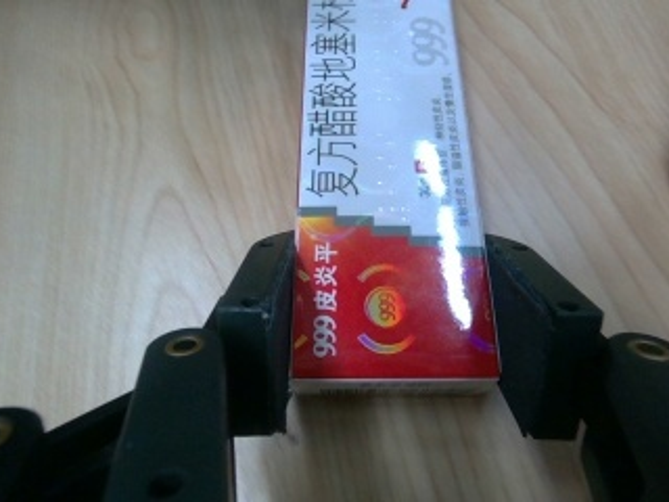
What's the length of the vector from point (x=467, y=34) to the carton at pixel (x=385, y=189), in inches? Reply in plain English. Best guess: 3.4 inches.
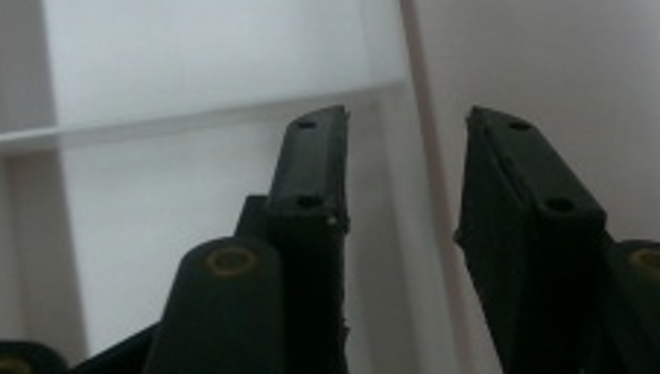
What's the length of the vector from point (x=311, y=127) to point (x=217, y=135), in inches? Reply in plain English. Best guess: 1.5 inches.
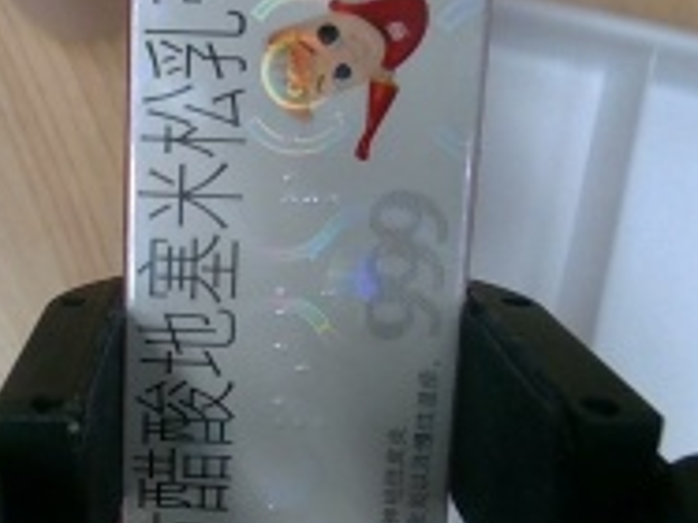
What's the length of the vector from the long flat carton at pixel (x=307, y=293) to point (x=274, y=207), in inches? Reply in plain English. Best guess: 0.4 inches.
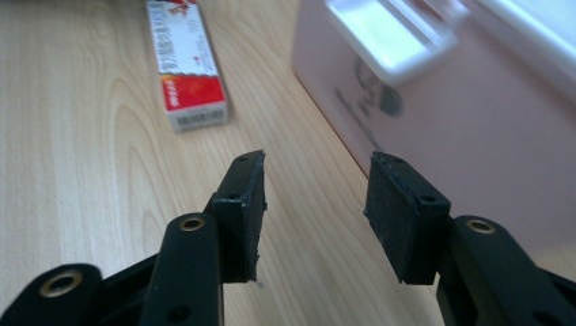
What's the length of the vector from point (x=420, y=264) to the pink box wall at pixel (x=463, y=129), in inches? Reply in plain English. Best guess: 3.4 inches.
